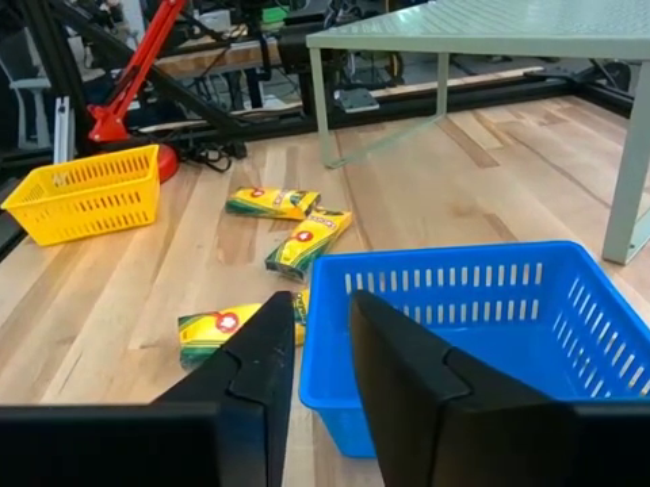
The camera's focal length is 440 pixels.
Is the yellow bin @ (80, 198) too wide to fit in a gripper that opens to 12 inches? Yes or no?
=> No.
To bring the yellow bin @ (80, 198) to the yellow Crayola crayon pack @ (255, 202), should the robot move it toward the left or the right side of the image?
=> right
